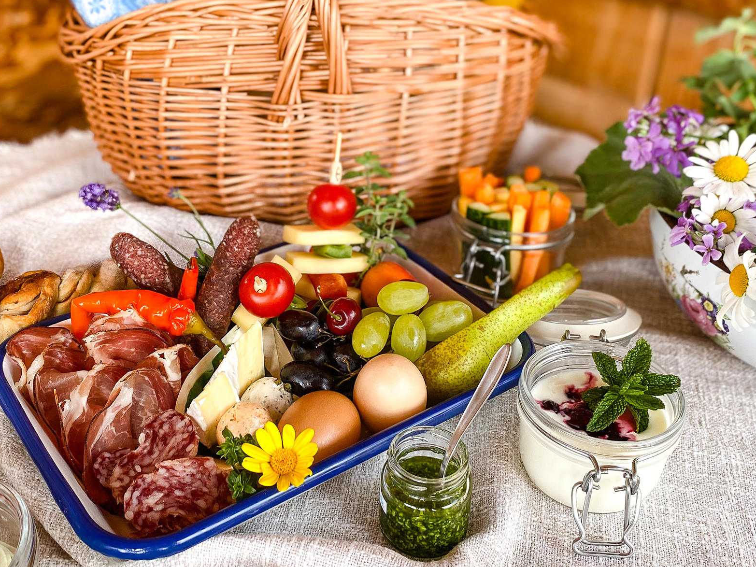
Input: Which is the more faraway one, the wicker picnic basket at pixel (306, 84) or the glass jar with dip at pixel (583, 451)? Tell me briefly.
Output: Looks like the wicker picnic basket.
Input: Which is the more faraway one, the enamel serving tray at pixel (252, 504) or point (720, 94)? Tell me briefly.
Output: Looks like point (720, 94).
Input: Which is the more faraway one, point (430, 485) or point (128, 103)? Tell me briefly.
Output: Looks like point (128, 103).
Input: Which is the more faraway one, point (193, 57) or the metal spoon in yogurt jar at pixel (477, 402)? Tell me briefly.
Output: Looks like point (193, 57).
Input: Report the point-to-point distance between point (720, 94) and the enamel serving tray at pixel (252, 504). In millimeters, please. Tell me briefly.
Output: Roughly 559 millimeters in a straight line.
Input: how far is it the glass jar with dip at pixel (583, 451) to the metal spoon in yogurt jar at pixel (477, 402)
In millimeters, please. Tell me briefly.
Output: Approximately 66 millimeters.
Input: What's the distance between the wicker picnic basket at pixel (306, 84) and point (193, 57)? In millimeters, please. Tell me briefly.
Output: ~91 millimeters
